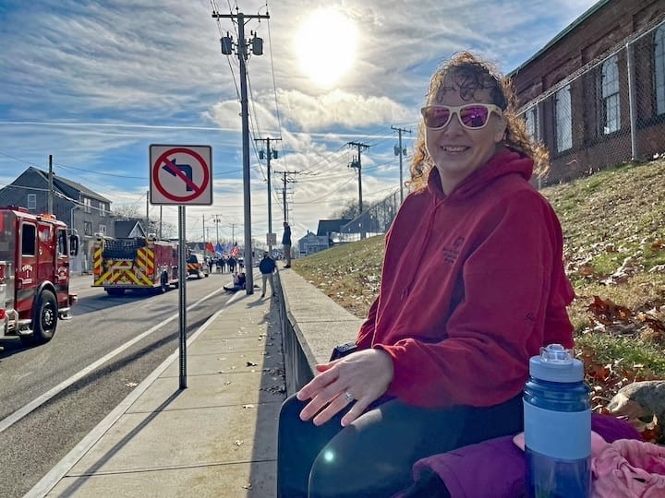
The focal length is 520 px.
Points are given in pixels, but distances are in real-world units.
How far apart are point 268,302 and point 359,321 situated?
436 inches

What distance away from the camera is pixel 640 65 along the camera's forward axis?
14891 millimetres

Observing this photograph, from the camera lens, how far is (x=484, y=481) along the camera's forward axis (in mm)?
1238

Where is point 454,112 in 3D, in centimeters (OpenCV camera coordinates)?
(48, -53, 204)

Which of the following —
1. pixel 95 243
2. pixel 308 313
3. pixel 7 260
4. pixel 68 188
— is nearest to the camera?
pixel 308 313

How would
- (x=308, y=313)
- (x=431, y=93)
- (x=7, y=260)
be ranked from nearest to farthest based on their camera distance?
(x=431, y=93), (x=308, y=313), (x=7, y=260)

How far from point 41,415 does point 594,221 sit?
8.60m

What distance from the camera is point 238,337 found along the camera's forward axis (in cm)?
962

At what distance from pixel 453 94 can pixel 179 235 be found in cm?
480

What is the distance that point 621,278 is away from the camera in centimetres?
559

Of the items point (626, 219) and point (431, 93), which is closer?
point (431, 93)

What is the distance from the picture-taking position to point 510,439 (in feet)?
4.55

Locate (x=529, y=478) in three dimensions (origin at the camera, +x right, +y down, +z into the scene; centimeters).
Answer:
(45, 52, 120)

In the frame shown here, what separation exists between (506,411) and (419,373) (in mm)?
305

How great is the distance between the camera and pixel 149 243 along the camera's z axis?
2264cm

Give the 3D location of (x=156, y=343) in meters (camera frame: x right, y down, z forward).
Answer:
(-3.25, 1.75, 9.68)

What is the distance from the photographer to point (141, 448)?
14.1ft

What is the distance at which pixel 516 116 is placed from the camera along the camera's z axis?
2.13 m

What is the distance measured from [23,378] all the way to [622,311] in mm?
7283

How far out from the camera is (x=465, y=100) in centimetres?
205

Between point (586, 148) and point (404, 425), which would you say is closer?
point (404, 425)

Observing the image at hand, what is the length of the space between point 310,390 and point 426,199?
102 cm
